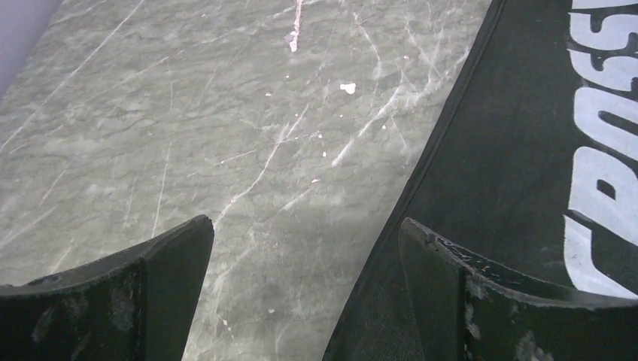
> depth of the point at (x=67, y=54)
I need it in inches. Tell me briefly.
The camera is separated from the point at (x=67, y=54) by 12.6 in.
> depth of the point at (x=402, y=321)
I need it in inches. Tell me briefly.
The camera is separated from the point at (x=402, y=321) by 6.2 in.
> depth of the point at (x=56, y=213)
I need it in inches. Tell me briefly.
The camera is separated from the point at (x=56, y=213) by 9.1 in.
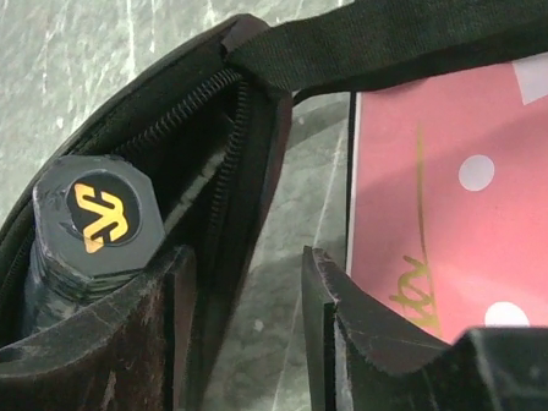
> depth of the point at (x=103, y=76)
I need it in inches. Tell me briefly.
The camera is separated from the point at (x=103, y=76) by 20.1 in.
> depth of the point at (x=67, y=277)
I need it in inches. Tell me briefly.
The camera is separated from the point at (x=67, y=277) by 5.2 in.
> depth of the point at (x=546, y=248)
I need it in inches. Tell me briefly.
The camera is separated from the point at (x=546, y=248) by 7.8 in.
